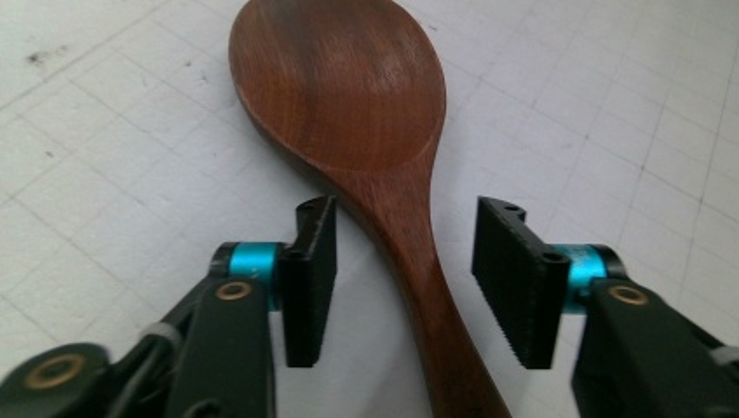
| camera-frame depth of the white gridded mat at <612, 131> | 0.153 m |
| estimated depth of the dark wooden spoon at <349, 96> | 0.125 m |
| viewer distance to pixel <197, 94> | 0.138 m |
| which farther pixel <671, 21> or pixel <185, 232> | pixel <671, 21> |
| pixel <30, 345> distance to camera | 0.097 m |
